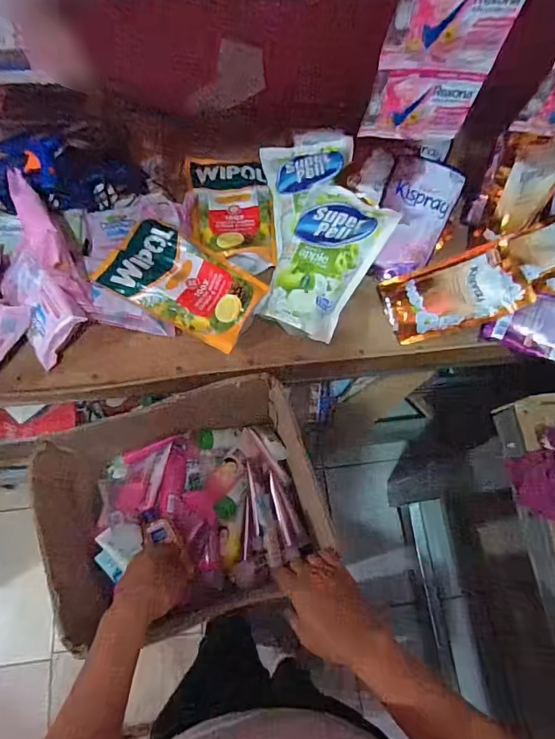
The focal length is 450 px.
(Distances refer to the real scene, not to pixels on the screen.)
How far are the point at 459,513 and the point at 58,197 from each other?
1219mm

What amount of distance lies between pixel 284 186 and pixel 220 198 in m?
0.10

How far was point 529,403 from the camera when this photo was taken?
2.080ft

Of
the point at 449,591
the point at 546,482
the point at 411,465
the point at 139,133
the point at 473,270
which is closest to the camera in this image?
the point at 546,482

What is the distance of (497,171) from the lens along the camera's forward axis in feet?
2.09

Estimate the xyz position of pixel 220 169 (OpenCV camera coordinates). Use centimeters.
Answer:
(-9.5, -33.3, 74.7)

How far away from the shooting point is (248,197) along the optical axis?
713mm

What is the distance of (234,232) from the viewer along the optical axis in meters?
0.68

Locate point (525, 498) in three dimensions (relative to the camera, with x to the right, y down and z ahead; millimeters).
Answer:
(344, 178, 623)

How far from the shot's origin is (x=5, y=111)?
0.69 meters

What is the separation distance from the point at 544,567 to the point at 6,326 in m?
0.79

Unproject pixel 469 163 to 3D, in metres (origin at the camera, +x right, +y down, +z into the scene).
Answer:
(0.337, -0.361, 0.790)

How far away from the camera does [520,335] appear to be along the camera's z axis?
2.081ft

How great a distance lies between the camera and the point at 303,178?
0.71 metres

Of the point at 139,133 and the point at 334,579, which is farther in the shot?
the point at 139,133

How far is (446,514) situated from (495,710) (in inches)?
17.71

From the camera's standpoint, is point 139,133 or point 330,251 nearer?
point 330,251

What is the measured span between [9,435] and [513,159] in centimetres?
112.1

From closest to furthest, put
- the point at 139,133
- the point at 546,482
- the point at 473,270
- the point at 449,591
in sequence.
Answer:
the point at 546,482
the point at 473,270
the point at 139,133
the point at 449,591

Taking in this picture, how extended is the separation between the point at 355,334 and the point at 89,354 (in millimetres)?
396

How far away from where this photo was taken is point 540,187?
2.127 ft

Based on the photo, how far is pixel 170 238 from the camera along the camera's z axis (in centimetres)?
66.3

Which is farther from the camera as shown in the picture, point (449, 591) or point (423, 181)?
point (449, 591)
